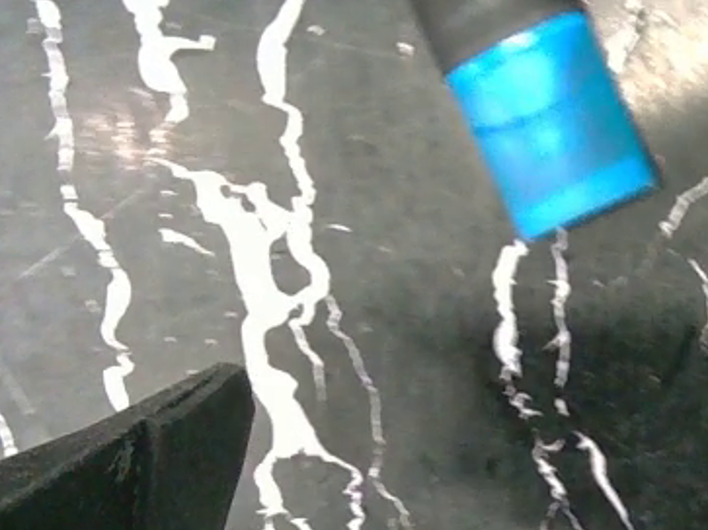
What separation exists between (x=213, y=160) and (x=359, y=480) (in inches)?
2.89

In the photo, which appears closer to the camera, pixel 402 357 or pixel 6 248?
pixel 402 357

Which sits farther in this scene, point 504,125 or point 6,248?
point 6,248

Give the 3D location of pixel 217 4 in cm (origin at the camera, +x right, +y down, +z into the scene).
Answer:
(-2.6, -5.2, 17.8)

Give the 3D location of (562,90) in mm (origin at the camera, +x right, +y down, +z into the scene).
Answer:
(36, -30, 141)

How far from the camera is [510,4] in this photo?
146 millimetres

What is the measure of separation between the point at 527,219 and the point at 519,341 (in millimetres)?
27

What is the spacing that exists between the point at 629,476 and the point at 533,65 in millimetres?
82

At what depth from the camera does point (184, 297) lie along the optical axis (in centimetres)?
19.1

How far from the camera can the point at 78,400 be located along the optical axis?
20.6 centimetres

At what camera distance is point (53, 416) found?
0.686 feet

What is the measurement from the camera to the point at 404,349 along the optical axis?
174 millimetres

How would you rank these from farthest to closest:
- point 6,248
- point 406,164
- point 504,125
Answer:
point 6,248, point 406,164, point 504,125

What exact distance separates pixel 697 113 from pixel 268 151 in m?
0.085

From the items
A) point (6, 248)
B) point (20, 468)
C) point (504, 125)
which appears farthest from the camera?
point (6, 248)

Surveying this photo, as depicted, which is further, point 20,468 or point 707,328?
point 707,328

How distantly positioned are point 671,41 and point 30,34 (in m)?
0.133

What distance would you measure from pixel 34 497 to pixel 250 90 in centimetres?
10.4

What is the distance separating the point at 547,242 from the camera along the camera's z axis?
0.159m

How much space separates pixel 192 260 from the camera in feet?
0.621

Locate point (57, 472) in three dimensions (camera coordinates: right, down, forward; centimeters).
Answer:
(-3.2, 2.3, 10.0)

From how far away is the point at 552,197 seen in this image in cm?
14.5

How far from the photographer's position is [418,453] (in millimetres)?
176
